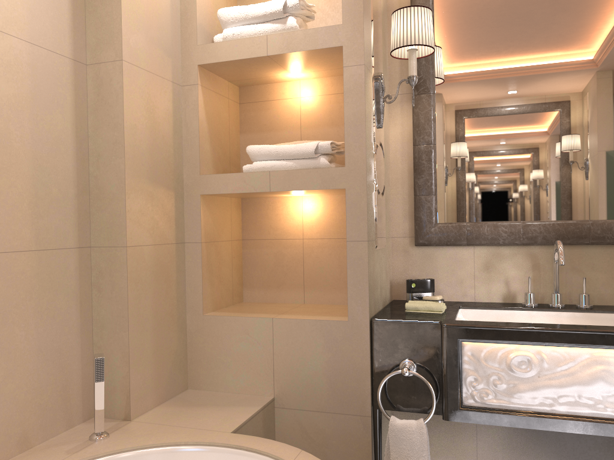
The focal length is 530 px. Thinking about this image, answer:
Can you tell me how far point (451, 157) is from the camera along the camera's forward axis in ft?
7.52

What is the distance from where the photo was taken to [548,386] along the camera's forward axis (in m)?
1.72

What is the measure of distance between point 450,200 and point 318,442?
1.13m

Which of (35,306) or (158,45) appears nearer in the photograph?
(35,306)

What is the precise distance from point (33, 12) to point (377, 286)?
1.50 metres

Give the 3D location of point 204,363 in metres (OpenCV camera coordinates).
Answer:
(-0.41, 0.54, 2.15)

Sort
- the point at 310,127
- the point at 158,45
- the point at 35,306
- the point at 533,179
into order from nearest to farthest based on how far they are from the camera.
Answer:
1. the point at 35,306
2. the point at 158,45
3. the point at 533,179
4. the point at 310,127

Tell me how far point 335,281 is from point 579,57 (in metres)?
1.35

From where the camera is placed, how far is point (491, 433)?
7.20 feet

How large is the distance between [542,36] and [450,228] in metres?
0.86

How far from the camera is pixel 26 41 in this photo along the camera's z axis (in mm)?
1620

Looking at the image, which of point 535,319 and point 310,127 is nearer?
point 535,319

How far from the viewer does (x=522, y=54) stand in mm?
2195

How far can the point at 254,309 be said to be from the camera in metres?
2.26

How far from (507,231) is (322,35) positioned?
1089 mm

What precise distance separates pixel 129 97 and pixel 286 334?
103 centimetres

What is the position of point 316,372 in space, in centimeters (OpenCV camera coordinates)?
(3, 54, 200)

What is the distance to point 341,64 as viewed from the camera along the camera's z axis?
217 centimetres

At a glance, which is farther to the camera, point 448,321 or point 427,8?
point 427,8

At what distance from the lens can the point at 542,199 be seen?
2.18m

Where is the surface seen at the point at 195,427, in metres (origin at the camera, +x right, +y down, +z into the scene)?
(-0.37, 0.65, 1.75)

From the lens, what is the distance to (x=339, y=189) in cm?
200

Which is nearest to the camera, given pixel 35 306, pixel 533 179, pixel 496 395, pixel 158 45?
pixel 35 306
